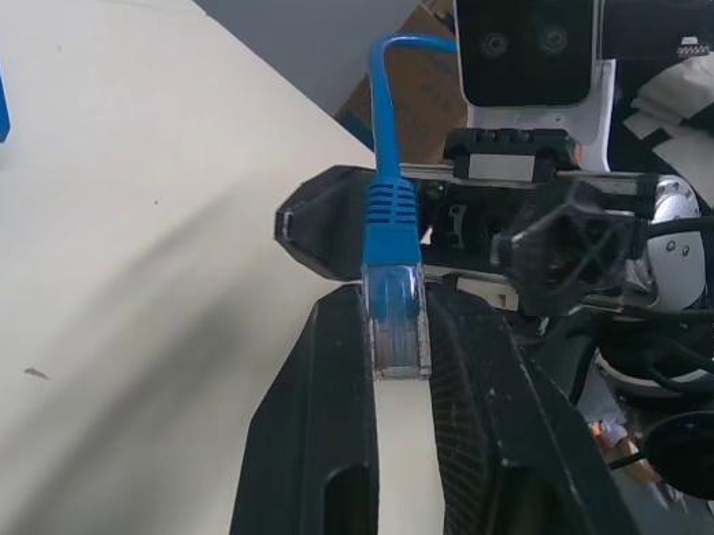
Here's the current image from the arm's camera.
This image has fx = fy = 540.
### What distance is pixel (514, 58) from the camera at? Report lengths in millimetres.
166 mm.

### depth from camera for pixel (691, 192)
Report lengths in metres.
0.204 m.

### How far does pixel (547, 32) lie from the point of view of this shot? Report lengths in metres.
0.157 m.

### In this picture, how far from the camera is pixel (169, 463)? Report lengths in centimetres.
18.2 cm.

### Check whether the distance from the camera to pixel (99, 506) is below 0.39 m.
Yes.

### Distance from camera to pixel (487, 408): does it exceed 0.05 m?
Yes.

